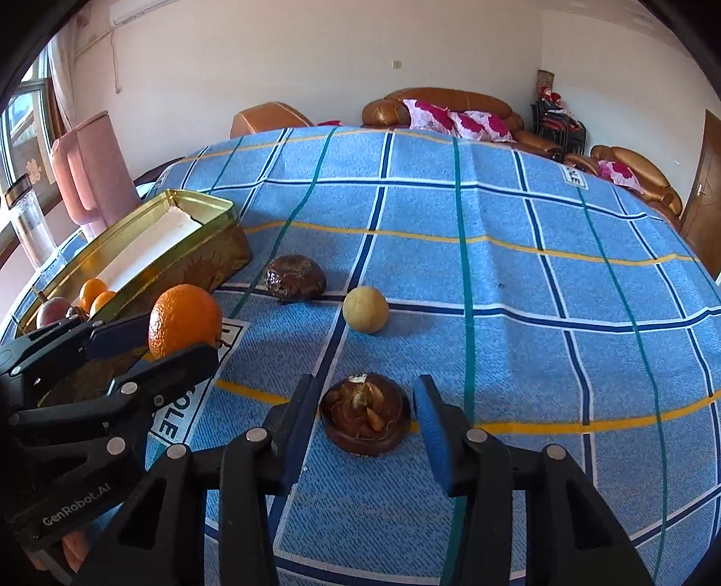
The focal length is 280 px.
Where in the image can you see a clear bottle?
[29, 221]

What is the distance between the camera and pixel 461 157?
0.258 metres

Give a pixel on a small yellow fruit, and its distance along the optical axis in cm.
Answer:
(365, 309), 15.1 cm

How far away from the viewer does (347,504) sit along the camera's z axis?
9.8cm

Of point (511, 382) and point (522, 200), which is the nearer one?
point (511, 382)

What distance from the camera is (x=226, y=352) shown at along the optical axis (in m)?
0.155

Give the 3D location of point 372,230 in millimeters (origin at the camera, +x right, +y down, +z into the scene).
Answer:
(8, -69, 233)

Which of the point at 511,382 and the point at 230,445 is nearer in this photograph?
the point at 230,445

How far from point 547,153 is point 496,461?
329.2 cm

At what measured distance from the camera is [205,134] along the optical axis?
1.692 metres

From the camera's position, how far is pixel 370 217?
24.4 centimetres

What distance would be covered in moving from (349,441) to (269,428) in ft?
0.123

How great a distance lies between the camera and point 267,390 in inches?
5.41

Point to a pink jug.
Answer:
(93, 167)

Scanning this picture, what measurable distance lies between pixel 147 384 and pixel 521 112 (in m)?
4.284

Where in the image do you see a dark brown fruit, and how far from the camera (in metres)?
[366, 416], 0.104 metres

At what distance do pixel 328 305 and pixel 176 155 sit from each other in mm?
2547

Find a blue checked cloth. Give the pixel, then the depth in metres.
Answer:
(518,280), 0.184 metres

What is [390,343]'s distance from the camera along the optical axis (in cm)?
15.6

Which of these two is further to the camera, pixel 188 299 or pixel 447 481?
pixel 188 299

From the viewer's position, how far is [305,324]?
6.62 inches

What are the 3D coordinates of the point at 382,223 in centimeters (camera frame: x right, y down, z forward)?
(1.7, -7.7, 23.7)
